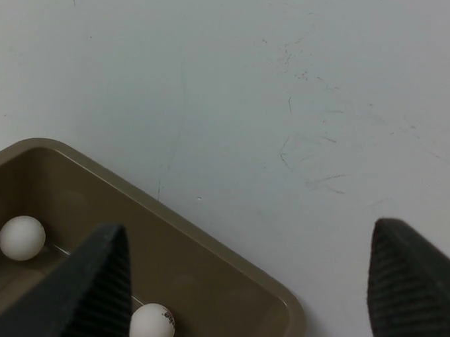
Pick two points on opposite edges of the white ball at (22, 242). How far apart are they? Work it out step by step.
Actual size: about 4.1 cm
Opposite edges: (22, 215), (22, 260)
Size in pixels = 260 - 215 = 45 px
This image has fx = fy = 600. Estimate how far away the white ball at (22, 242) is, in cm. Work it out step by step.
Distance = focal length * actual size / size in pixels = 600 * 4.1 / 45 = 54.7 cm
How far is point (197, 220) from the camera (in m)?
0.559
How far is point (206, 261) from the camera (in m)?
0.531
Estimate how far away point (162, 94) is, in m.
0.519
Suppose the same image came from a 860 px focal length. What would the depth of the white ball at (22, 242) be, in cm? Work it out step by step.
Distance = focal length * actual size / size in pixels = 860 * 4.1 / 45 = 78.4 cm
